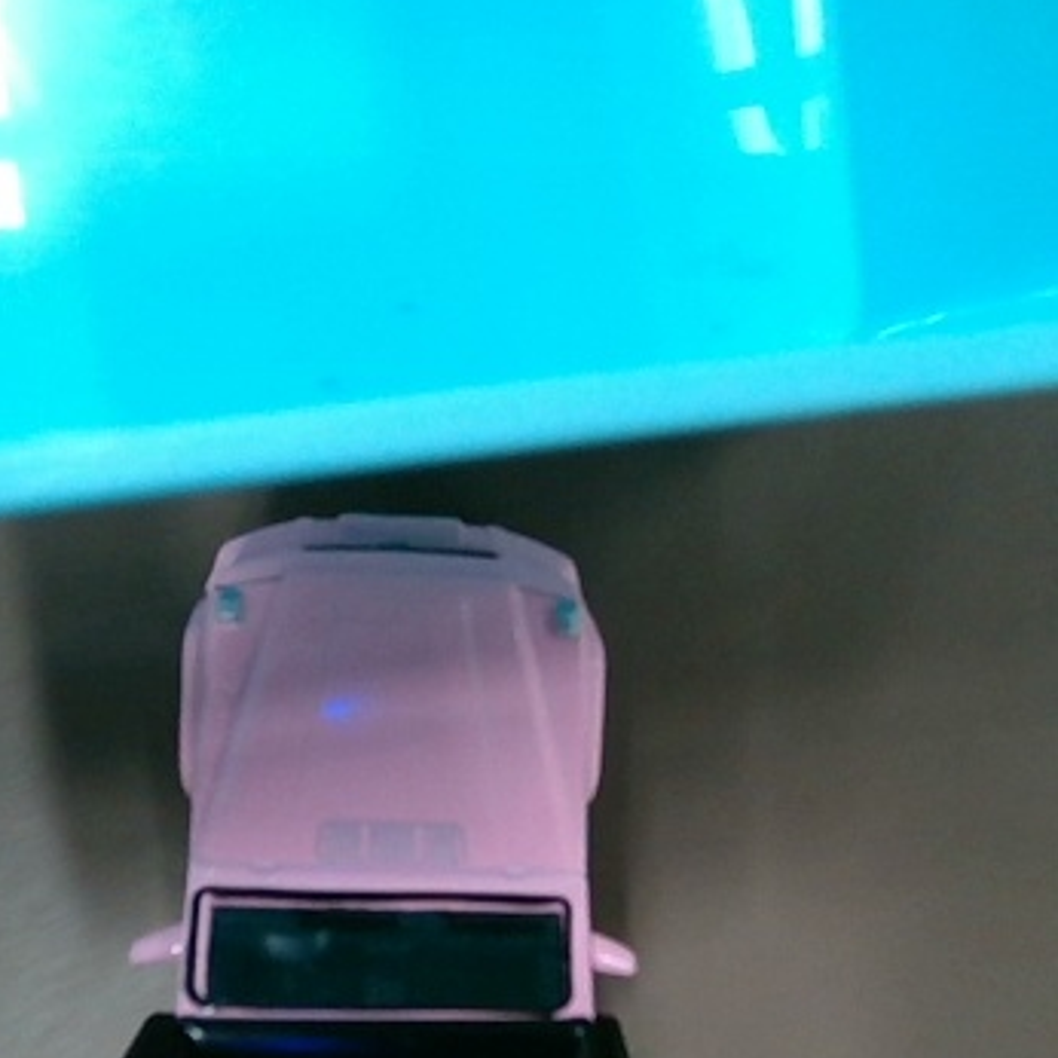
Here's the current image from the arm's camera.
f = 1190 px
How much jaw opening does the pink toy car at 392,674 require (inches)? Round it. 2 inches, roughly.
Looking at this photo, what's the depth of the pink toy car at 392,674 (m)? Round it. Close to 0.14 metres.
